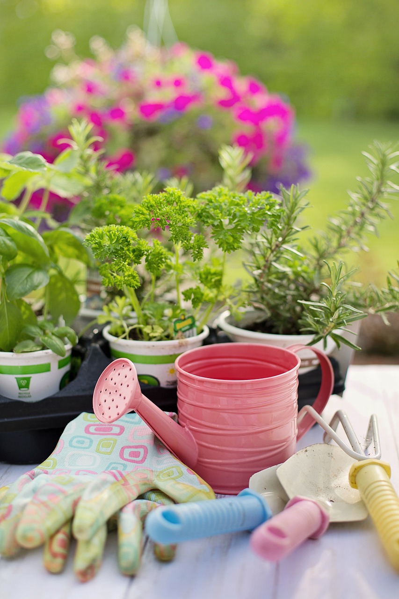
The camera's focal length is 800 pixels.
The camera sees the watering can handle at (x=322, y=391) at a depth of 33 in.
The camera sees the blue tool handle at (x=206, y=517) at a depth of 25 in.
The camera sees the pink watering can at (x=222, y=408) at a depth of 28 in.
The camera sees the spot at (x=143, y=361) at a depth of 32 in.
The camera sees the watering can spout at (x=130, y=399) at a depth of 27 in.
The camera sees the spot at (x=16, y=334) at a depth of 31 in.
